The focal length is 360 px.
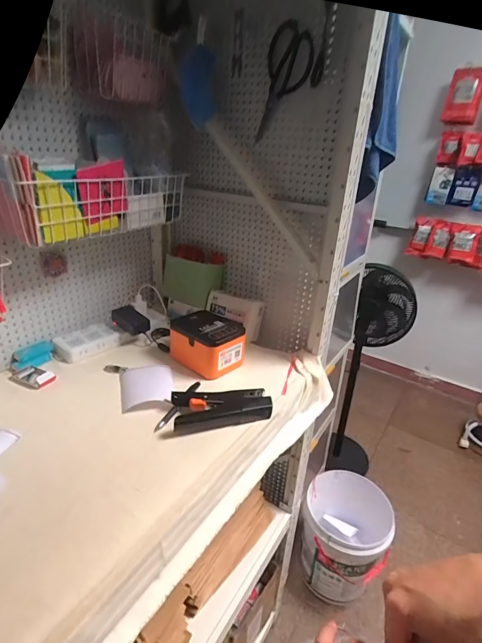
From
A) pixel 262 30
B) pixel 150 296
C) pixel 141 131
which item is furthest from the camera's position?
pixel 150 296

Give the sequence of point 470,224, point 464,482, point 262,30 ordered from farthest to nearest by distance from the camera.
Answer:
point 470,224 → point 464,482 → point 262,30

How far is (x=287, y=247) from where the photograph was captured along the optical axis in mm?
836

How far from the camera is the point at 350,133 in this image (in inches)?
25.24

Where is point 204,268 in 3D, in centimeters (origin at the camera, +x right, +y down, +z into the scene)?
(-9.3, -13.5, 92.6)

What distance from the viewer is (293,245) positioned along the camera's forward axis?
2.601 feet

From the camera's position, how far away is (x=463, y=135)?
203.2cm

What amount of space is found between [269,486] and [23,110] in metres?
1.04

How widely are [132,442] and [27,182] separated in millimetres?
426

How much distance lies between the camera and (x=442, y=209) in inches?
90.85

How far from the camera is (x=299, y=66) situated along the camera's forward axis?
67.7 cm

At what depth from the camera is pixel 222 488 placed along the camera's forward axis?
1.761ft

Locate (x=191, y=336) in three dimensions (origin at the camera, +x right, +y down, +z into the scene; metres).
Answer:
(-0.099, 0.031, 0.728)

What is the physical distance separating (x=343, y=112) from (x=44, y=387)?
758 mm

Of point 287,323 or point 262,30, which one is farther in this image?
point 287,323

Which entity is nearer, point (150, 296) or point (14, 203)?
point (14, 203)

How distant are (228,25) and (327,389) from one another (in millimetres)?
784

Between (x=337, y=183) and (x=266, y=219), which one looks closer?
(x=337, y=183)

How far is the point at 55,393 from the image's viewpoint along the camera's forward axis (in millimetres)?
666

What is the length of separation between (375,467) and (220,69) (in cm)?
201.3

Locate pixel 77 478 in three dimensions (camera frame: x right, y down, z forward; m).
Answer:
(-0.225, 0.216, 0.498)

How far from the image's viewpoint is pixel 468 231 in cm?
233.0

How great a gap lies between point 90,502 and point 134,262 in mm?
628
